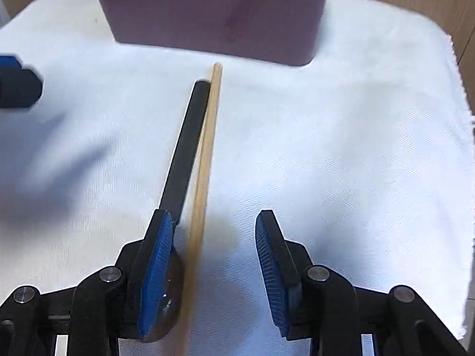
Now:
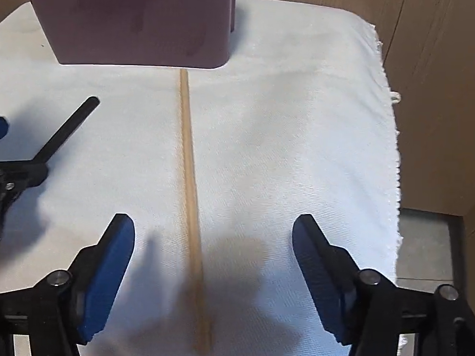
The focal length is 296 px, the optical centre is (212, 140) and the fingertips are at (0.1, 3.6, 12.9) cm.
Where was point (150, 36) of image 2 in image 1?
[228, 23]
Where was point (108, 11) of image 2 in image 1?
out of view
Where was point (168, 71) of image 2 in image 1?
[247, 64]
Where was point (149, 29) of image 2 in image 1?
[228, 15]
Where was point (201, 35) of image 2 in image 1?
[288, 28]
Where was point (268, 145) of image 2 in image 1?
[361, 167]
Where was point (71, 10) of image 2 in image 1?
out of view
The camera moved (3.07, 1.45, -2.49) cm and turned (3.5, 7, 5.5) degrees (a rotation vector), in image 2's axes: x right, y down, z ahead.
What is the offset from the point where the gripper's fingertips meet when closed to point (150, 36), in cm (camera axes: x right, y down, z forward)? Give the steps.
Same point in image 1: (228, 23)
Lens distortion: too large to triangulate
Depth by eye ≈ 22.6 cm
Right of the camera ≈ -5.0 cm
Down from the camera ≈ -8.4 cm
Offset = (right, down, depth) - fingertips = (-5.0, -8.4, 22.6) - (0.1, 3.6, 12.9) = (-5.1, -12.0, 9.7) cm
Is that point where the fingertips would close? no
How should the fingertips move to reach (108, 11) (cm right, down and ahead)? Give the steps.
Same point in image 1: out of view, so can't triangulate
Depth by eye ≈ 21.0 cm
Right of the camera ≈ -8.3 cm
Down from the camera ≈ -10.4 cm
Offset = (right, down, depth) - fingertips = (-8.3, -10.4, 21.0) - (0.1, 3.6, 12.9) = (-8.4, -14.0, 8.1) cm
Is that point where the fingertips would close? no
